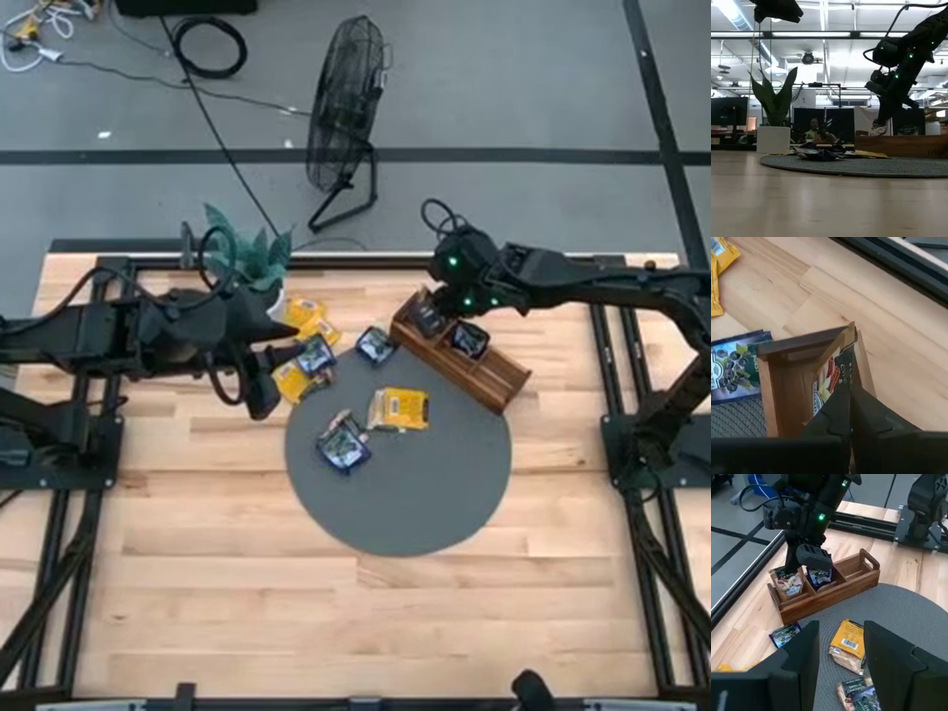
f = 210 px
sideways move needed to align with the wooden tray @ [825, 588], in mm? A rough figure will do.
left by 6 mm
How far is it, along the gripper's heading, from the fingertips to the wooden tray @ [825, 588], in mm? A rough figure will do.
370 mm
